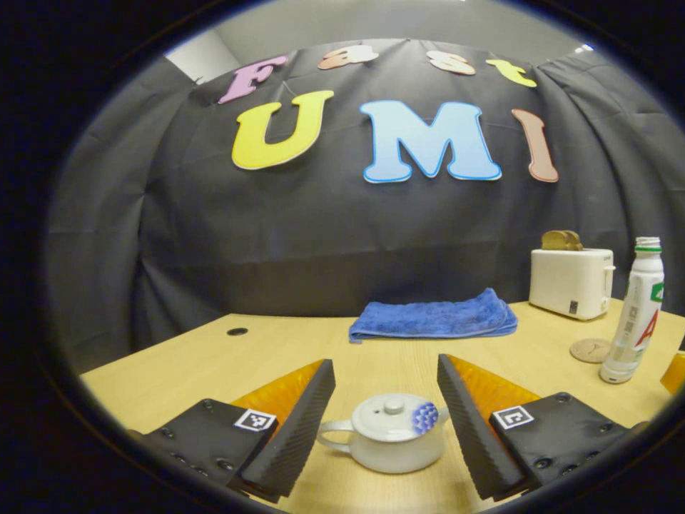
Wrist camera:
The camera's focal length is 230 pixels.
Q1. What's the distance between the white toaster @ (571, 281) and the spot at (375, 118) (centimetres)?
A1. 68.6 cm

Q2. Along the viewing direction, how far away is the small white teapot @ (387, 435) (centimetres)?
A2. 10.1 cm

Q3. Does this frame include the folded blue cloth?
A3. yes

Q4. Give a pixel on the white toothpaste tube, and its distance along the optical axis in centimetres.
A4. I can't see the white toothpaste tube here.

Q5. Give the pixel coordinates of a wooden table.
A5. (208, 363)

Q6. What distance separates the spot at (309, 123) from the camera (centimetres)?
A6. 56.1 cm

